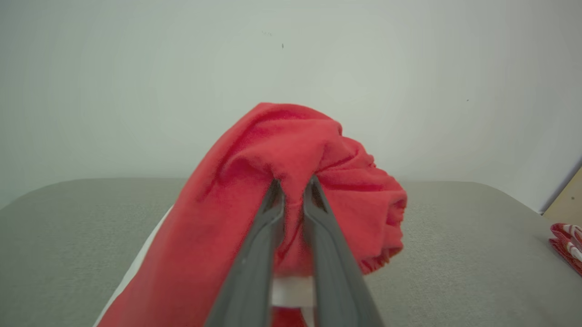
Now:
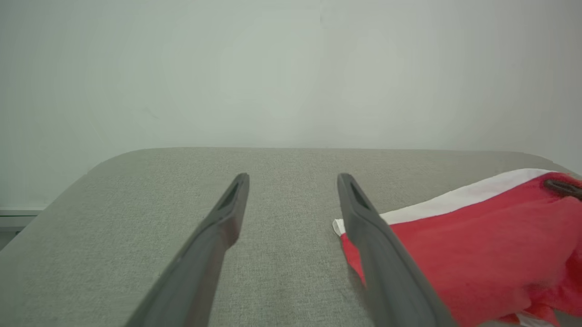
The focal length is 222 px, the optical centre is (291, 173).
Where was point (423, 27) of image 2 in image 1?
[391, 67]
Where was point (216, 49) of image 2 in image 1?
[177, 79]
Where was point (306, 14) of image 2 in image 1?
[274, 49]
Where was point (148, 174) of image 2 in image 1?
[82, 225]
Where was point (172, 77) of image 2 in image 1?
[127, 105]
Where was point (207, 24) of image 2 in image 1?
[167, 53]
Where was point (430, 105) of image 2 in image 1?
[397, 141]
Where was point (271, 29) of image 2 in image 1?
[237, 62]
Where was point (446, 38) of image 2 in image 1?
[413, 79]
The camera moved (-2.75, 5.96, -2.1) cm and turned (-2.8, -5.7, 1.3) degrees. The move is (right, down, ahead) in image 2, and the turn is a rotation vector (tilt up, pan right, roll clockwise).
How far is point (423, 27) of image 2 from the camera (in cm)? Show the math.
Match in image 1: (391, 67)
Lens distortion: too large to triangulate
Depth by eye ≈ 48.9 cm
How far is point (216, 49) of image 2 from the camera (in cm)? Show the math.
Match in image 1: (177, 79)
Lens distortion: small
Corrected for the turn = (177, 79) rotated by (2.8, 5.7, -1.3) degrees = (199, 73)
Disparity in y = 73 - 49 = 24 px
Pixels from centre = 73 - 173 = -100 px
Depth = (focal length * move down - pixels from centre * move ahead) / disparity = (222 * 5.96 - (-100) * (-2.1)) / 24 = (1323.12 - 210) / 24 = 1113.12 / 24 = 46.4 cm
